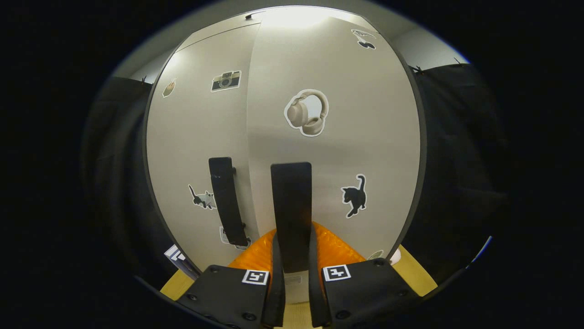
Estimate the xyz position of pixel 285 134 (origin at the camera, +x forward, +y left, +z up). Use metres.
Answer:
(0.138, 0.007, 0.037)

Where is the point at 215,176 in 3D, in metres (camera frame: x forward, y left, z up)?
(0.151, 0.089, -0.010)

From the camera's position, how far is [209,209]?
0.193 meters

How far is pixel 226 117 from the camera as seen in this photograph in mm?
164

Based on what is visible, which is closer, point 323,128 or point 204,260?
point 323,128

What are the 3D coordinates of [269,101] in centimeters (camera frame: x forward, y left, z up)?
(13.0, 2.3, 7.5)

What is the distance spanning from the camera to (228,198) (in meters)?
0.157

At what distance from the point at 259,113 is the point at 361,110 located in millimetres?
111

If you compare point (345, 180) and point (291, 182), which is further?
point (345, 180)

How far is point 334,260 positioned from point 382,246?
0.663 feet

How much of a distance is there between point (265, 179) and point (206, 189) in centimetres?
10.9

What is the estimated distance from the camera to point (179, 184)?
0.182 metres

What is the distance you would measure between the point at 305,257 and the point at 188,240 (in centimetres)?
25.2

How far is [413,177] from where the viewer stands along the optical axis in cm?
16.7

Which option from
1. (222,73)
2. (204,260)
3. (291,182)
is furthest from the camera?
(204,260)

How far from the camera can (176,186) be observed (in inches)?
7.19

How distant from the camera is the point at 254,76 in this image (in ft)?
0.402

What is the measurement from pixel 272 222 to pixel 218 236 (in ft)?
0.460

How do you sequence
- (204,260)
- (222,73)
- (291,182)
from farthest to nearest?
(204,260), (222,73), (291,182)

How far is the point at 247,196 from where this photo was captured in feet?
0.616

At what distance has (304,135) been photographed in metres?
0.141

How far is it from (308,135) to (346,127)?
0.044 metres

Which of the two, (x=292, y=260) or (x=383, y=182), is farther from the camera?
(x=383, y=182)
